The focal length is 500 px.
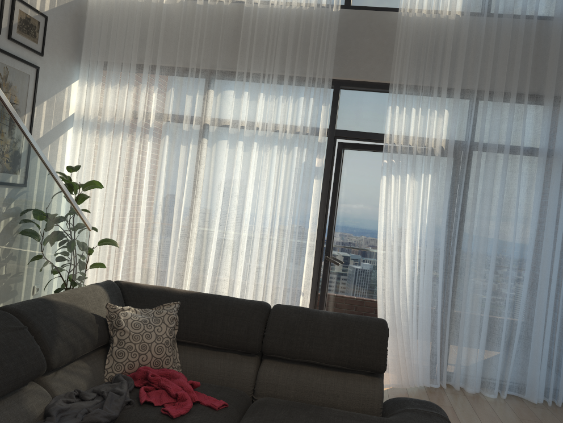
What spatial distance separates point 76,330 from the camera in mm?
2272

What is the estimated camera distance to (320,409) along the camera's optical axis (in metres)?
2.32

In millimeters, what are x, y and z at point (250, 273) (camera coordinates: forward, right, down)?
(4334, -266, 535)

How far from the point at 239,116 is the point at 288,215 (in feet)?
3.16

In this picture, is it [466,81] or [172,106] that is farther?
[172,106]

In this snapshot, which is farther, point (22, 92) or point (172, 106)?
point (172, 106)

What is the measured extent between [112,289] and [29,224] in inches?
23.3

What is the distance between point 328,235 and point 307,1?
6.75 ft

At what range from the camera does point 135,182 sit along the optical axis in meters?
4.48

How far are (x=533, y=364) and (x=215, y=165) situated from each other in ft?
10.1

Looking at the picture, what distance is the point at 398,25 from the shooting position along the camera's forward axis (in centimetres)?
426

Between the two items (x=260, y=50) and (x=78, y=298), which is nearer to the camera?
(x=78, y=298)

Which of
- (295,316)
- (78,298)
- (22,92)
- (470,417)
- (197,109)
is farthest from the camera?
(197,109)

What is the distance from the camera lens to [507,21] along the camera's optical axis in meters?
4.02

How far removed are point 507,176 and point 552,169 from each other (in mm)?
327

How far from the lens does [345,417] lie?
2257mm

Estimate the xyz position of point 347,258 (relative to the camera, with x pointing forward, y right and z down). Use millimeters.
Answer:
(4664, 607, 434)

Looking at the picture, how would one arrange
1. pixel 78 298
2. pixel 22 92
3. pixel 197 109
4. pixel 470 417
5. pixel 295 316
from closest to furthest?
pixel 78 298 → pixel 295 316 → pixel 470 417 → pixel 22 92 → pixel 197 109

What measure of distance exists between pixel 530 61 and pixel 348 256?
221 centimetres

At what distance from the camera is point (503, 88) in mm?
4016

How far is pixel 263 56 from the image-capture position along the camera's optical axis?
171 inches

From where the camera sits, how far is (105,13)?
4.55 m

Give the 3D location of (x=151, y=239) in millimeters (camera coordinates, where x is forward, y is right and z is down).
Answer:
(4593, -1183, 256)
